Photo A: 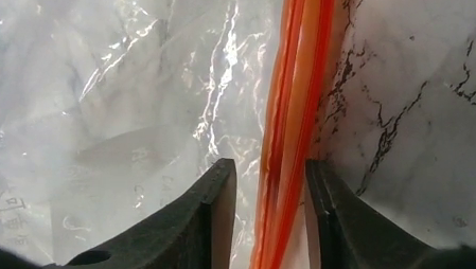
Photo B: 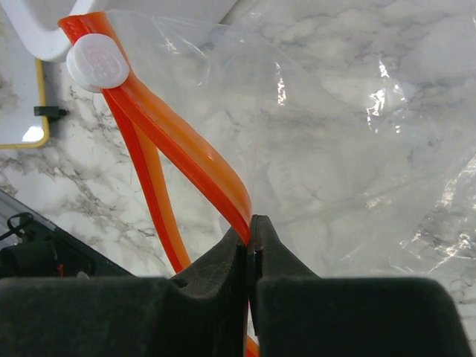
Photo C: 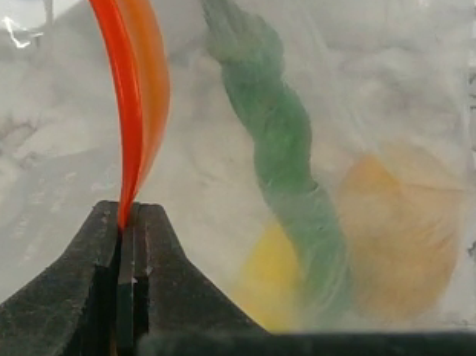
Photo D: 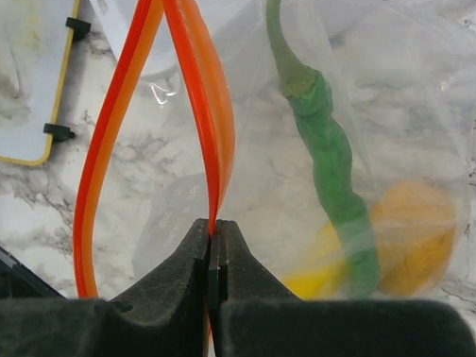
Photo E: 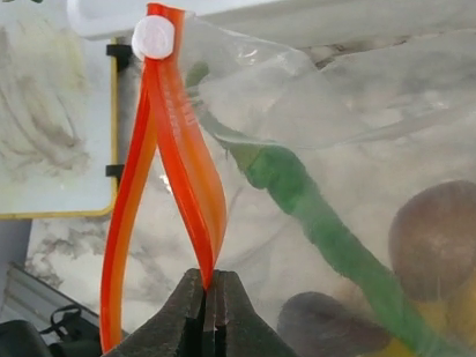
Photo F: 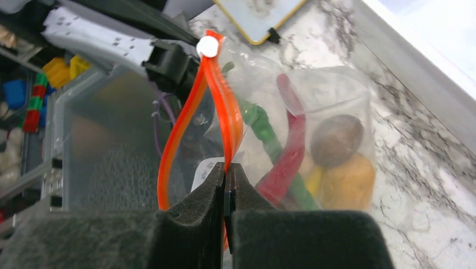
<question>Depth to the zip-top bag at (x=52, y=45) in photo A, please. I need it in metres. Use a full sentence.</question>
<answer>The zip-top bag at (x=52, y=45) in photo A sits about 0.239 meters away.</answer>
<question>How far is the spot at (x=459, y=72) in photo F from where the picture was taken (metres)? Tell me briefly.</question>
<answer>Close to 0.257 meters.</answer>
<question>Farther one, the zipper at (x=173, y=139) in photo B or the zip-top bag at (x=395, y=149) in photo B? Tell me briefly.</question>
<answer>The farther one is the zip-top bag.</answer>
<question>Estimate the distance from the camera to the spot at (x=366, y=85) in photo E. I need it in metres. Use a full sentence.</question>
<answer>The camera is 0.401 meters from the spot at (x=366, y=85) in photo E.</answer>
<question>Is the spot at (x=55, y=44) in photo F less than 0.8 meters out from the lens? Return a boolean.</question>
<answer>True</answer>
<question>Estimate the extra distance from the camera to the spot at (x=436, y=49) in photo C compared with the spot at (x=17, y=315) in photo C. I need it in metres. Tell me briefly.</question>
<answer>0.315 meters.</answer>
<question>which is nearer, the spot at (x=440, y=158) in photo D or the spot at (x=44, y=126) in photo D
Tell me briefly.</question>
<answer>That's the spot at (x=440, y=158) in photo D.</answer>
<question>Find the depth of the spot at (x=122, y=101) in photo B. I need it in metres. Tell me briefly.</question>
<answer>About 0.112 meters from the camera.</answer>
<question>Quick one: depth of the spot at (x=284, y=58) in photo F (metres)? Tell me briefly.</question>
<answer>Maybe 0.526 meters.</answer>
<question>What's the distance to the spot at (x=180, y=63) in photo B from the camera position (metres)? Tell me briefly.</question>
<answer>It's roughly 0.359 meters from the lens.</answer>
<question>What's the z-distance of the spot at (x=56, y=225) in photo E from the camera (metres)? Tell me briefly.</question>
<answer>Roughly 0.704 meters.</answer>
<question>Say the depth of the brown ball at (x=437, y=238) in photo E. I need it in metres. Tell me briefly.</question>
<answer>It's roughly 0.322 meters from the lens.</answer>
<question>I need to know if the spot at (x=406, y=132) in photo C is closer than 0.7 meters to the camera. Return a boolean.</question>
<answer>True</answer>
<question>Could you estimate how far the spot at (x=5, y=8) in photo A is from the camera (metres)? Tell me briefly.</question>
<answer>It's about 0.254 meters away.</answer>
